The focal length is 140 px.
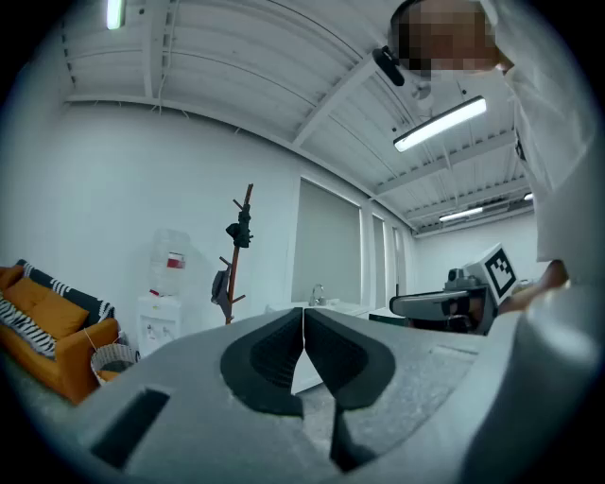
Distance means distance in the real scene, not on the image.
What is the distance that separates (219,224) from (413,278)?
5200 millimetres

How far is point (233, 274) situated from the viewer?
0.809 meters

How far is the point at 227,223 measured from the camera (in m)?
1.268

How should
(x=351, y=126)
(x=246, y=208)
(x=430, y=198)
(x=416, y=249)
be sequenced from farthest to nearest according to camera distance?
(x=416, y=249) → (x=430, y=198) → (x=351, y=126) → (x=246, y=208)

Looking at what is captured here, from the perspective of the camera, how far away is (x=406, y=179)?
2183mm

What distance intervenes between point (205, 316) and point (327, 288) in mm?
1558

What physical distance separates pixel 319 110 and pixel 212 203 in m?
1.465

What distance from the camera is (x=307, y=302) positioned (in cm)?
170.7

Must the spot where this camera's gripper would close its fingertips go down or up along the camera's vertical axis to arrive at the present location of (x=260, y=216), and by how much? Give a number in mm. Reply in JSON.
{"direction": "up", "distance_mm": 293}

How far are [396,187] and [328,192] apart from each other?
1345 mm

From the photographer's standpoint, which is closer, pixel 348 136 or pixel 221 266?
pixel 221 266

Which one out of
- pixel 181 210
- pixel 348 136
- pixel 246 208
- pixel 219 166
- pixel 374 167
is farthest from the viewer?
pixel 374 167

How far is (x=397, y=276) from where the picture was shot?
11.677 ft

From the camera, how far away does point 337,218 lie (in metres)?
2.411

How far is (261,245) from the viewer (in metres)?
1.423

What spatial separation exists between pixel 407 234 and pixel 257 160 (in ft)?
15.538

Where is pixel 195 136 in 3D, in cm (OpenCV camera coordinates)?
(-120.4, -115.3, 116.2)

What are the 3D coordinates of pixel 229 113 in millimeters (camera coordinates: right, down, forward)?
(-848, -1450, 1218)

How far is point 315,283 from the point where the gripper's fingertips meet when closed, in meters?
1.856

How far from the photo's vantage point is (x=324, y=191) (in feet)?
7.704

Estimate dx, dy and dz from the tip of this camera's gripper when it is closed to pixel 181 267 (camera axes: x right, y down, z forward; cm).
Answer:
(-87.1, 14.3, 71.3)

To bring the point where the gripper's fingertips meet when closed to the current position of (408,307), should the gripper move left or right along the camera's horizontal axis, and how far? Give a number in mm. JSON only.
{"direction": "right", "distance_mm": 132}

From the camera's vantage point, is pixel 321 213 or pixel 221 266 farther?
pixel 321 213

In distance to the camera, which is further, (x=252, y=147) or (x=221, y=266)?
(x=252, y=147)

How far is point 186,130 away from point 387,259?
4.354m

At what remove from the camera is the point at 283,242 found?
156.7 cm

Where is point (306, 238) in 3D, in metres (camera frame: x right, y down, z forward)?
(0.053, -0.010, 1.931)
